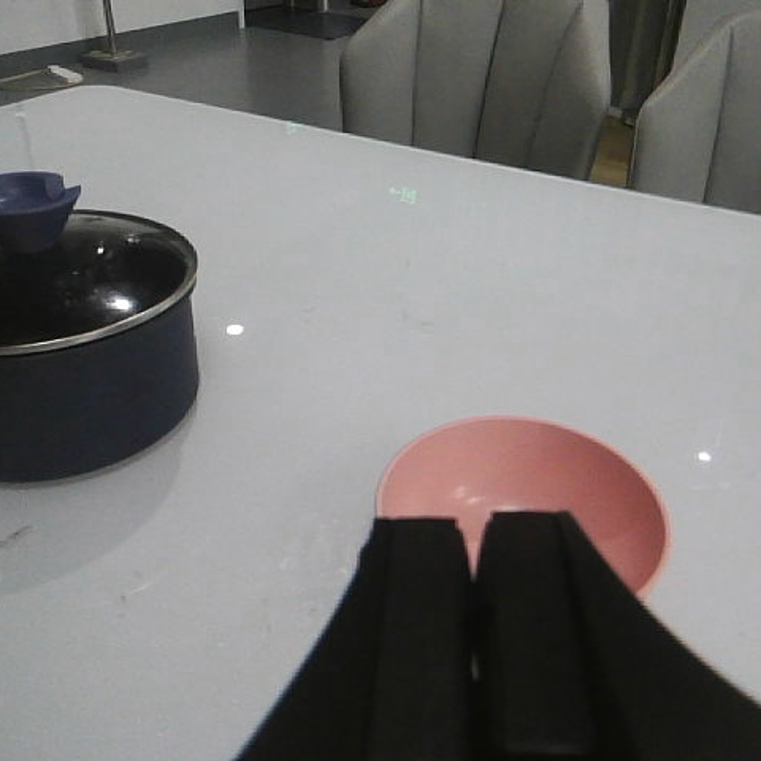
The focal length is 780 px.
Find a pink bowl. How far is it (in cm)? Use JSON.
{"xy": [471, 468], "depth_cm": 40.8}
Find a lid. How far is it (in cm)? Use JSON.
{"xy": [116, 270], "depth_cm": 45.0}
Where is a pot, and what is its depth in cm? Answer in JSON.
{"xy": [76, 368], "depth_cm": 38.7}
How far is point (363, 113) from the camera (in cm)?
138.3
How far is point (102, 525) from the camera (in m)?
0.403
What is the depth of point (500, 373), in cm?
55.0
